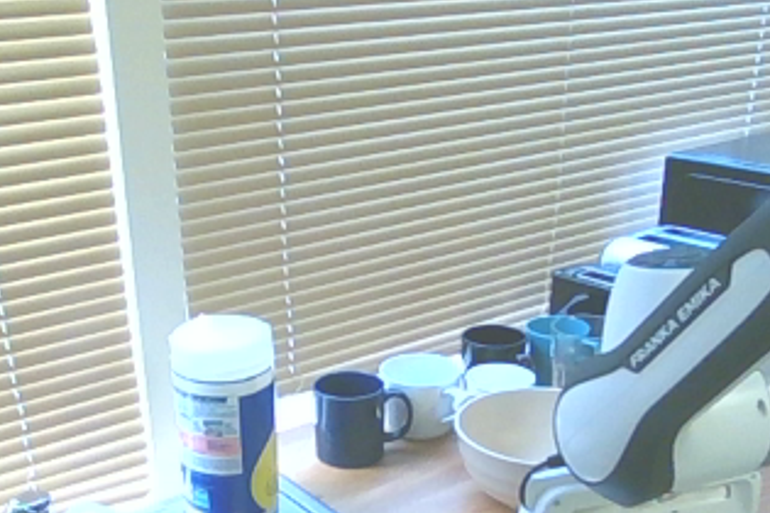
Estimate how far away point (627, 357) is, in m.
0.583
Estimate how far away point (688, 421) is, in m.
0.560
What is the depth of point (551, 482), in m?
0.764
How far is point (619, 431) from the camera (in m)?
0.592
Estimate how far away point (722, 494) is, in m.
0.786
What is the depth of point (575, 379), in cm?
63.4
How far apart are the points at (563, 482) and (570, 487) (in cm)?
0.8
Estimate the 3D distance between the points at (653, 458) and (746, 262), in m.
0.135
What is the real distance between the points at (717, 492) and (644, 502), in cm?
22.0
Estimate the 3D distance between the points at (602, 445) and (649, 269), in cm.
15.1
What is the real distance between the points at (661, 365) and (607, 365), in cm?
4.7
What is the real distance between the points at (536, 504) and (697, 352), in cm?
25.3
